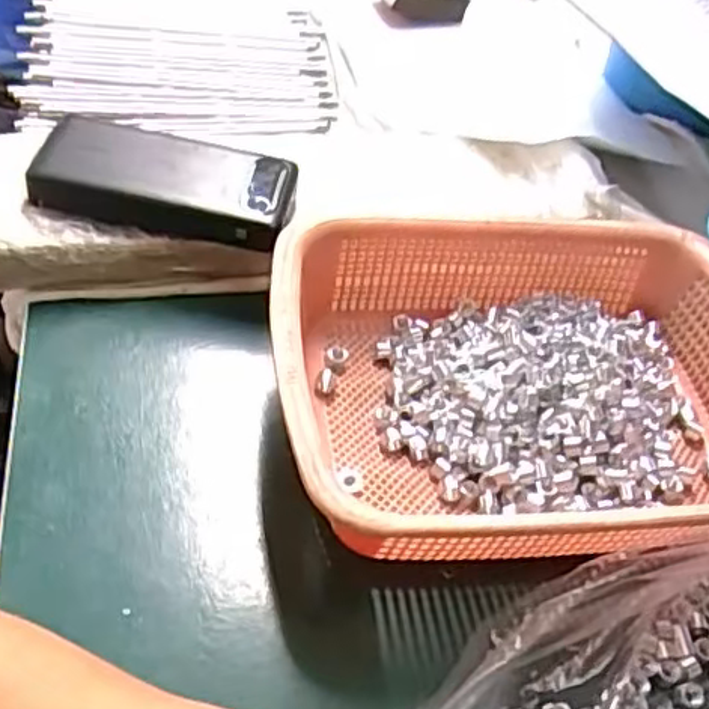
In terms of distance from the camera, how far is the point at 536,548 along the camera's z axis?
1.479 ft

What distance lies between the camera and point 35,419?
1.553 feet

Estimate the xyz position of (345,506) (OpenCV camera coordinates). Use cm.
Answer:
(-0.4, 6.7, 38.0)

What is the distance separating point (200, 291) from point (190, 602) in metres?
0.210

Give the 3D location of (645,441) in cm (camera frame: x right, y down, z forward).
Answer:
(17.2, 5.2, 50.4)

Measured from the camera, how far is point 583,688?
0.416 m

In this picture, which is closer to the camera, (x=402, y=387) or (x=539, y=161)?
(x=402, y=387)

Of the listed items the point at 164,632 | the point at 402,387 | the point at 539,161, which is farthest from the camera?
the point at 539,161

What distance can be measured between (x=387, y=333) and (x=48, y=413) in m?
0.204

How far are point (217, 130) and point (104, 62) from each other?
119 millimetres

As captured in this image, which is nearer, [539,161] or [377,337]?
[377,337]

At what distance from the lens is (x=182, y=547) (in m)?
0.442

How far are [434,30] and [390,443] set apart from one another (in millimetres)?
482

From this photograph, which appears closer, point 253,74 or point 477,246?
point 477,246

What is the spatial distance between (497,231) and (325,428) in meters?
0.161

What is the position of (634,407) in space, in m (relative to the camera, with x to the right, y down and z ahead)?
(0.167, 0.031, 0.510)

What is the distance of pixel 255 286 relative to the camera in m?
0.565

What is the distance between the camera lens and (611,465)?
49.0 cm

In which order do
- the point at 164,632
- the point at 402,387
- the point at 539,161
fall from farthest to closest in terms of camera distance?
the point at 539,161, the point at 402,387, the point at 164,632

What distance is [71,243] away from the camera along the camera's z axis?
51.8 centimetres

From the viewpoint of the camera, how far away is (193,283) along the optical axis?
55.3cm

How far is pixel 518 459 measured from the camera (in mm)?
477

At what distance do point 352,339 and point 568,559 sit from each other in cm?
18.4
